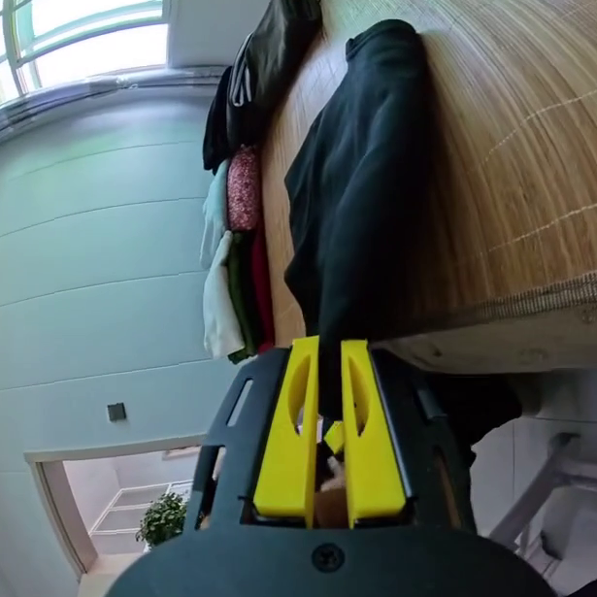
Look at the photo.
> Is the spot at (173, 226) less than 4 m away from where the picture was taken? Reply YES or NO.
YES
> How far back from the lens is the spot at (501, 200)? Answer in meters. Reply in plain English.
Relative to the camera, the spot at (501, 200) sits at a depth of 0.15 m.
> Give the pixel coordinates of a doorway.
(129, 501)
